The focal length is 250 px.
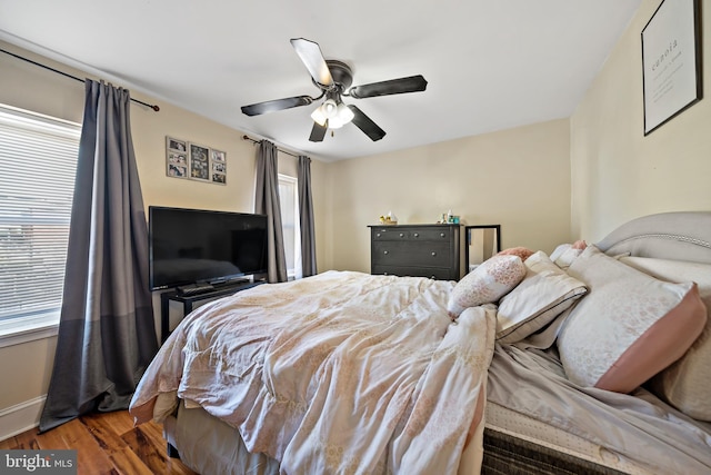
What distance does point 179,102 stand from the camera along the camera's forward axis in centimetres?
238

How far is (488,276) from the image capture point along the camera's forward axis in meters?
1.21

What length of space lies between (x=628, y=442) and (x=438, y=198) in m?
3.09

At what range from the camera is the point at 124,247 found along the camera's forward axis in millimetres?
1922

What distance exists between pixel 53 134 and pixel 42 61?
468 mm

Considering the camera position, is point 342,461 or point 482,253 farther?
point 482,253

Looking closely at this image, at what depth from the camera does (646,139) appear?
1.34 metres

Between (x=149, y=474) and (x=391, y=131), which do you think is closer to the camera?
(x=149, y=474)

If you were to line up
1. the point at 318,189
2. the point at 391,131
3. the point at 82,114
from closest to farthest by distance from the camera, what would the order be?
the point at 82,114
the point at 391,131
the point at 318,189

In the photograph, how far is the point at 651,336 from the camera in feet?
2.05

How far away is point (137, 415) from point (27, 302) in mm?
1322

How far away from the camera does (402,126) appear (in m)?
2.90

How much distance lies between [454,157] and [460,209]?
2.26 feet

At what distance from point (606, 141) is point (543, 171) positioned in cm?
110

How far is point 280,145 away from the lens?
3.44 metres

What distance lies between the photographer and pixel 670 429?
0.56 metres

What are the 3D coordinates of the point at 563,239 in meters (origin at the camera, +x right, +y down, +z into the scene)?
(2.32, 0.02, 2.81)

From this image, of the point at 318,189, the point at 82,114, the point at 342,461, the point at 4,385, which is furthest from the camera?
the point at 318,189

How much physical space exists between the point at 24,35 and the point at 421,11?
2399 millimetres

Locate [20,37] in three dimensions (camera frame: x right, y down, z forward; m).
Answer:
(-2.08, -1.24, 1.57)

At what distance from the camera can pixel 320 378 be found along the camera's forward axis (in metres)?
0.82

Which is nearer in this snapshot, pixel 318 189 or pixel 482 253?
pixel 482 253

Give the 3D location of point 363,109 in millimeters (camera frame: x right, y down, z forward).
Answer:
(82, -1263, 2500)
